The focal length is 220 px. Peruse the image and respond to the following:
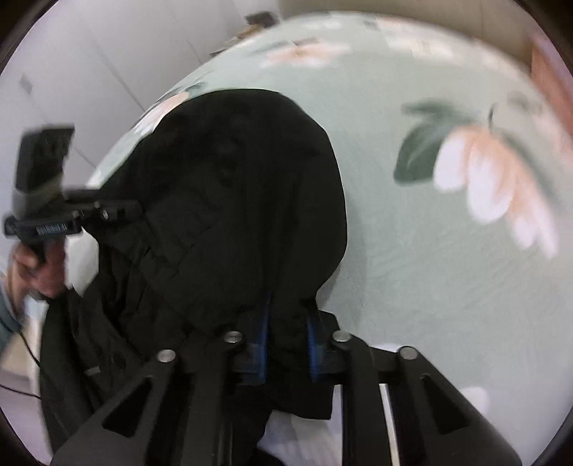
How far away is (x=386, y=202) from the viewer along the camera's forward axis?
15.6cm

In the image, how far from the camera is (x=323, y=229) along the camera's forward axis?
0.125 meters

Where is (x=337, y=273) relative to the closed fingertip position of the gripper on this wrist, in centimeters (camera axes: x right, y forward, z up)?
(3.3, 1.3, 1.2)

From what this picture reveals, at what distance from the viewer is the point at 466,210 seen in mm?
135

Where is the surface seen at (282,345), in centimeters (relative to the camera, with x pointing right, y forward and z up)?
(-0.2, 10.7, -5.8)

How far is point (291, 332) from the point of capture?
10.8 centimetres

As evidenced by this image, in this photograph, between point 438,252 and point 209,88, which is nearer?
point 438,252

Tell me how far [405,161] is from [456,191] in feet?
0.177

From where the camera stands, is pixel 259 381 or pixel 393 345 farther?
pixel 393 345

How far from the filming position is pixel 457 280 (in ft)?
0.385

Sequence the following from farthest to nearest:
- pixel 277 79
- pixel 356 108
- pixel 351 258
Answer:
pixel 277 79, pixel 356 108, pixel 351 258

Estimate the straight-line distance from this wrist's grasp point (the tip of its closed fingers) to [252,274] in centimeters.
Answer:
2.6

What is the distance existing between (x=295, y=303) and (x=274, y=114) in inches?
4.72

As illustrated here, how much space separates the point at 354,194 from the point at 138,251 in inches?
7.45

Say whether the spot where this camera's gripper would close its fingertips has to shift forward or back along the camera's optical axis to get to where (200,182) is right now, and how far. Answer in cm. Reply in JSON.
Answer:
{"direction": "forward", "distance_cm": 3.5}

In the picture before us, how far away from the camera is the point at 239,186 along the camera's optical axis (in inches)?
5.84

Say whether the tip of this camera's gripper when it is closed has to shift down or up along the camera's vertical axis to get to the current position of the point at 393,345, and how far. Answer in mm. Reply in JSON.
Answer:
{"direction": "down", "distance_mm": 31}

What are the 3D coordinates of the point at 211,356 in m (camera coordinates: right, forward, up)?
(-0.027, 0.067, -0.043)

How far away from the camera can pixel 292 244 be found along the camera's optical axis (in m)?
0.124

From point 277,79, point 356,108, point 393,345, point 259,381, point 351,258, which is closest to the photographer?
point 259,381

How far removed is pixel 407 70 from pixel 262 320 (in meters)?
0.410

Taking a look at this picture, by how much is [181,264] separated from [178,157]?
0.091 metres

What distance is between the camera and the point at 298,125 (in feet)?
0.411

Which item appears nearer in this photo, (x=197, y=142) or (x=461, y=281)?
(x=461, y=281)

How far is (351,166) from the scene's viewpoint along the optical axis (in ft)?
0.581

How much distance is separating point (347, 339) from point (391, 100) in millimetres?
271

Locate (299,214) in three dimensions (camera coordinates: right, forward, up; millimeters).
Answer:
(8, 125, 13)
